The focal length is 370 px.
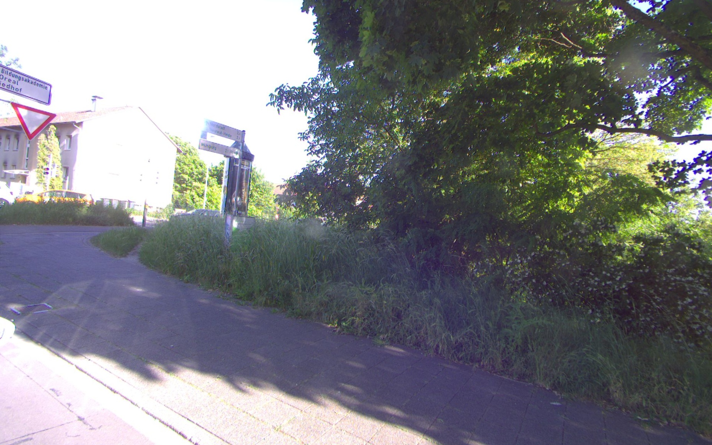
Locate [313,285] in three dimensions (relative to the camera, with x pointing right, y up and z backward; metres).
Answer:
(-0.77, -0.90, -6.44)

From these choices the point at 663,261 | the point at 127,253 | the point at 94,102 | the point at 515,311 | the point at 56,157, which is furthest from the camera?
the point at 94,102

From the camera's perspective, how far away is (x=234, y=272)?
665cm

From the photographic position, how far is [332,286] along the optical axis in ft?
19.8

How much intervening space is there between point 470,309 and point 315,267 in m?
2.66

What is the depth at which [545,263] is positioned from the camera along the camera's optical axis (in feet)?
23.7

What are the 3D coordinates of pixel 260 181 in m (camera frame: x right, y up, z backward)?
(-12.02, 6.02, -45.07)

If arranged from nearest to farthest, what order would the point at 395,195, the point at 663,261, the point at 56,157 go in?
the point at 663,261 → the point at 395,195 → the point at 56,157

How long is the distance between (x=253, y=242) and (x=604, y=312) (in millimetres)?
6217

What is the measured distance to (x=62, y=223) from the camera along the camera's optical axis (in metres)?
12.8

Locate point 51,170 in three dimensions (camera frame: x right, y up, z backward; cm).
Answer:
(-2078, 406, -2482)

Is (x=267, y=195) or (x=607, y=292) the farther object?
(x=267, y=195)

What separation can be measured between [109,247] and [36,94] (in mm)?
3767

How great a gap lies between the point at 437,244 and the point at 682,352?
416 cm

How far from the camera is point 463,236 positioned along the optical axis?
7.15m

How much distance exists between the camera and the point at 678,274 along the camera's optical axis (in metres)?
6.01

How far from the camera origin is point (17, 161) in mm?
37273

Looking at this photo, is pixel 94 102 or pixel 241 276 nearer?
pixel 241 276

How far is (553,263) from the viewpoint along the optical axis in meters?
6.75

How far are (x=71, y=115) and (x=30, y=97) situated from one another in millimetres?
38090

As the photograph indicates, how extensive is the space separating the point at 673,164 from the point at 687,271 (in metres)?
1.86

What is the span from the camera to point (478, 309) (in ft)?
17.2

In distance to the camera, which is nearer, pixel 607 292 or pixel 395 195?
pixel 607 292
